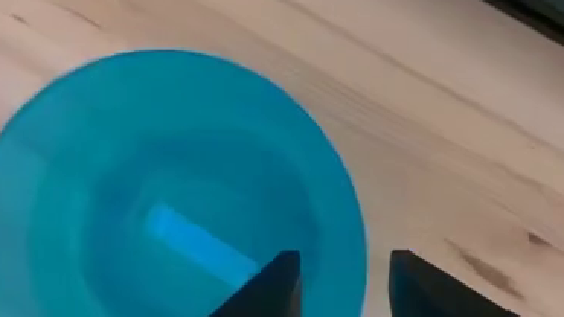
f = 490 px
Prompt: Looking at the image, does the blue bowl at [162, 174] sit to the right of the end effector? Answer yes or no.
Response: no

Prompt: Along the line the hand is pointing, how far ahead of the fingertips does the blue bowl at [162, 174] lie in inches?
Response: 3.1 inches

